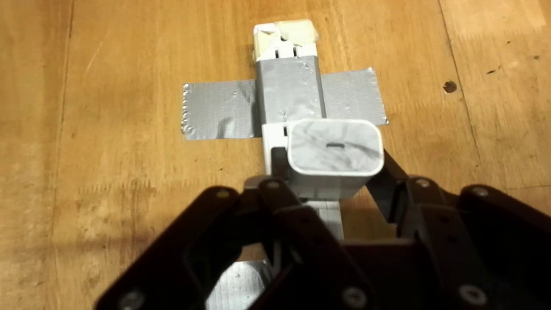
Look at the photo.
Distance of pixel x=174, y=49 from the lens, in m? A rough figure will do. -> 0.26
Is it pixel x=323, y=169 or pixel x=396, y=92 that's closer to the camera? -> pixel x=323, y=169
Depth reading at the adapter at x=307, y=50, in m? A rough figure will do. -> 0.23
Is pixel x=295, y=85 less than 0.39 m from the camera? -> Yep.
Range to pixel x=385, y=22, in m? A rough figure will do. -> 0.26
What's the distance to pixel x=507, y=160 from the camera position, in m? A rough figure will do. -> 0.23
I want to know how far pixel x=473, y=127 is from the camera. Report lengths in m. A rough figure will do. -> 0.24
